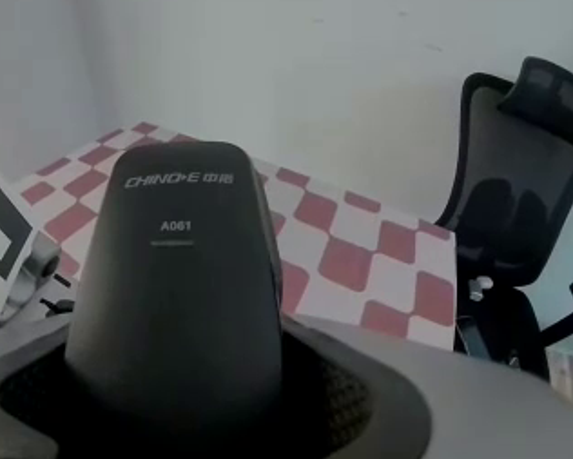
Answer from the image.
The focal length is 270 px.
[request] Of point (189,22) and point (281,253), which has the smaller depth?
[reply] point (281,253)
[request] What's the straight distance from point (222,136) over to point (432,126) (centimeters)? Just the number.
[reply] 85
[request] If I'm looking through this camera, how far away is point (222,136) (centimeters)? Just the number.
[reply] 120
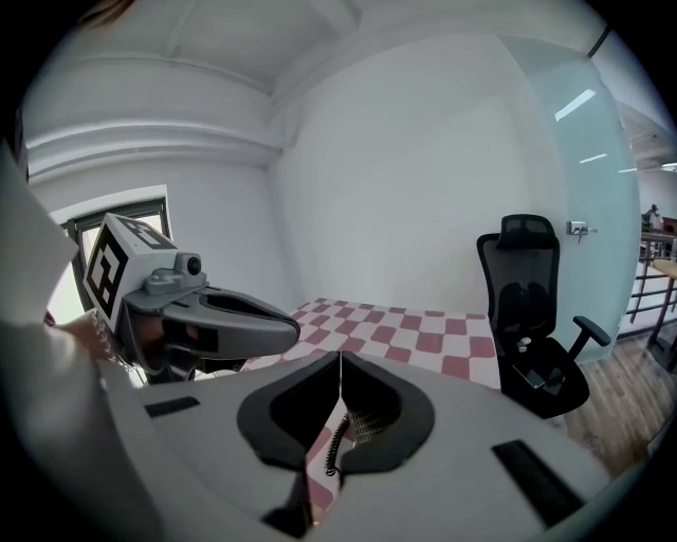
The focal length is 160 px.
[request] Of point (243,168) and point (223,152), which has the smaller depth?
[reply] point (223,152)
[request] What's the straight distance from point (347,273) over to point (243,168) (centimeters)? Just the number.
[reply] 148
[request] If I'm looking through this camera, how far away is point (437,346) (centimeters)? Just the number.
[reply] 37
